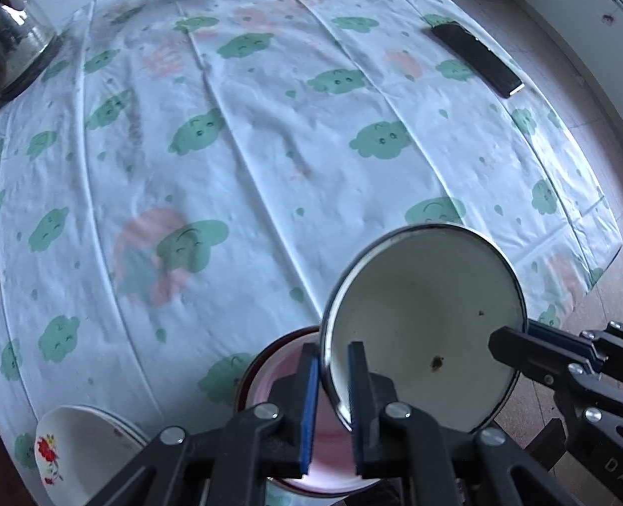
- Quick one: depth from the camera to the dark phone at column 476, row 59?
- Around 34.3 centimeters
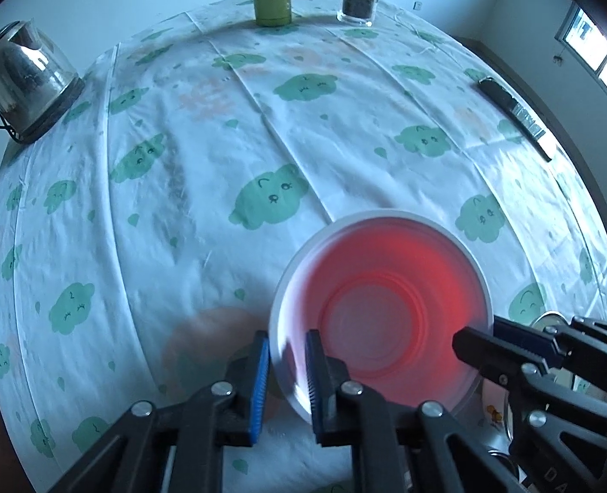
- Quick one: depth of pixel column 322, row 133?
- Around 22.1 centimeters
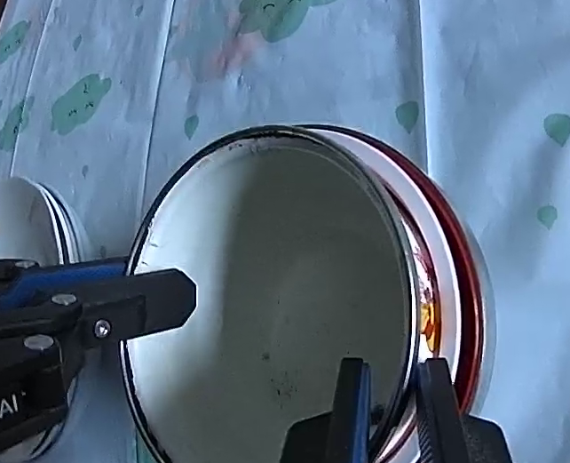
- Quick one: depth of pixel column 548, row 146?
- Around 18.2 centimeters
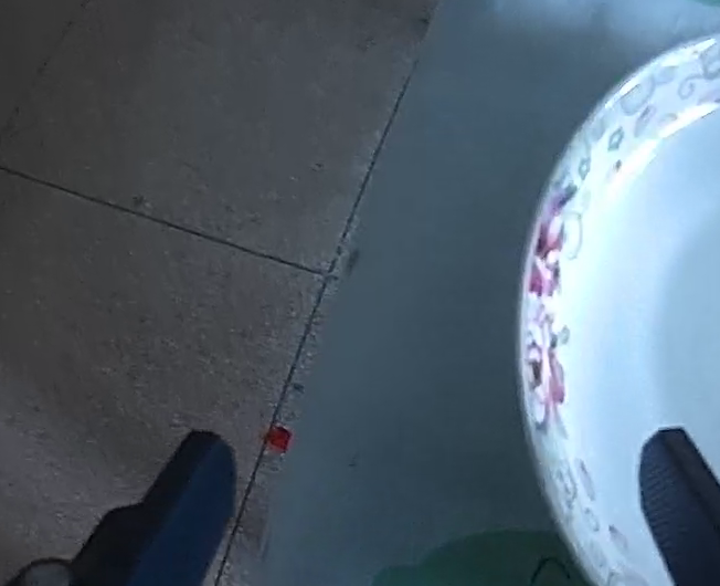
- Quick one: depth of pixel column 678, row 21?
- Around 18.4 centimeters
